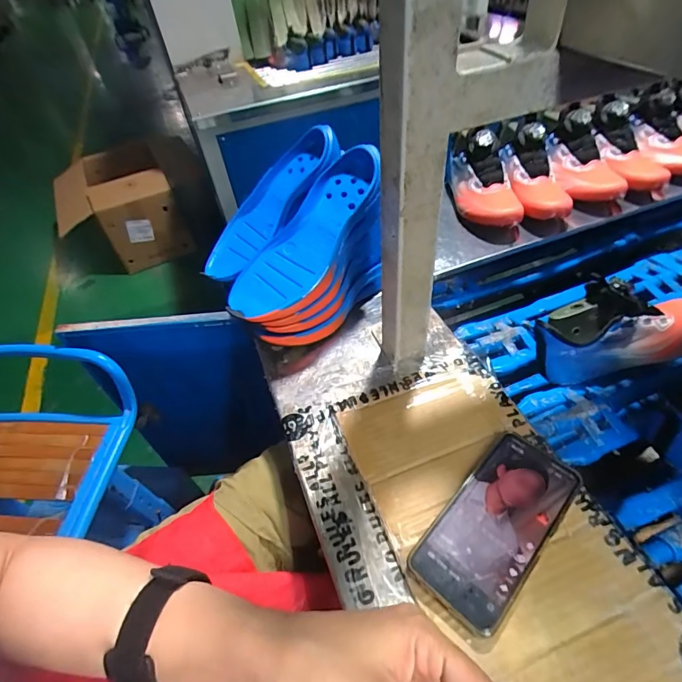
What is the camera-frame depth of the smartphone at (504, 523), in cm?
35.3
